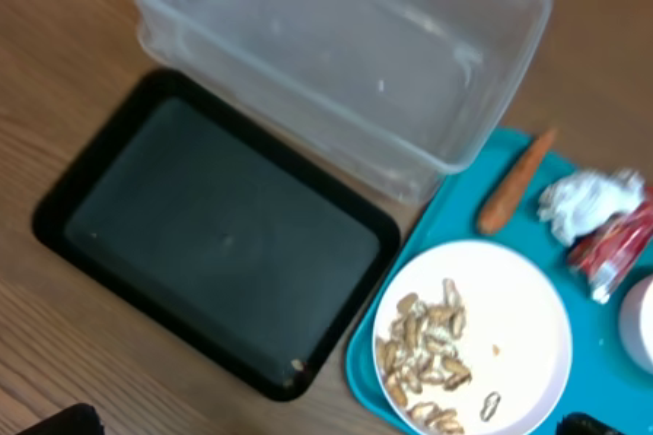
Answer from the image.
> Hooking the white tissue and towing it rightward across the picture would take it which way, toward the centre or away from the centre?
away from the centre
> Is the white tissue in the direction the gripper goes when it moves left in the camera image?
no
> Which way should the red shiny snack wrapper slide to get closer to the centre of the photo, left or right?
left
